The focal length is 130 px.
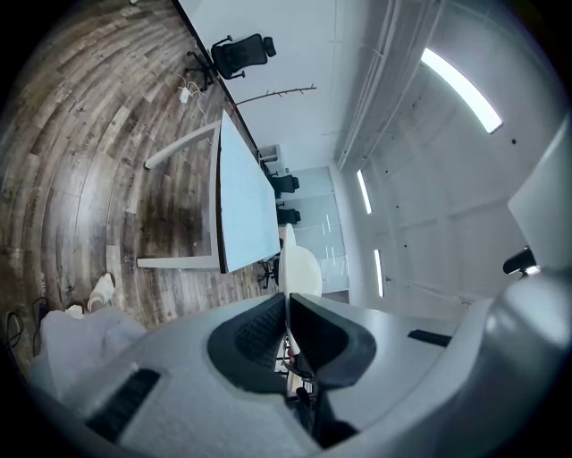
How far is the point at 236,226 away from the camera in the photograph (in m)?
0.594

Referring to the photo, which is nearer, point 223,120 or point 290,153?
point 223,120

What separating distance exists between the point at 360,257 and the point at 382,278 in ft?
4.077

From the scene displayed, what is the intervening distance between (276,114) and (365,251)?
4.481 metres

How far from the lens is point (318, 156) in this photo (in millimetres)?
4170

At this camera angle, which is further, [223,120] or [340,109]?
[340,109]

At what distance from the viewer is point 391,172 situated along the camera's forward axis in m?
2.880

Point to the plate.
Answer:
(300, 269)

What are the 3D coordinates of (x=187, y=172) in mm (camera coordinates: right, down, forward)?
(-993, -566, 1118)

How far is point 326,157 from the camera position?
4255 millimetres

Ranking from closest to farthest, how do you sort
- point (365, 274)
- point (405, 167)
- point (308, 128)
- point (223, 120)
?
point (223, 120) < point (405, 167) < point (308, 128) < point (365, 274)

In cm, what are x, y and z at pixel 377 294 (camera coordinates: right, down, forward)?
(291.5, 211.6, 357.2)

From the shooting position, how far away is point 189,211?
1.139m

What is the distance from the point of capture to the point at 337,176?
4309 millimetres

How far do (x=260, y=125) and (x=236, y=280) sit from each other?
3.353m

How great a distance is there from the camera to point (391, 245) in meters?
3.152

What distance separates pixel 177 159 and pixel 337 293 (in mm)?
4935

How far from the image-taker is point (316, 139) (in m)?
3.405
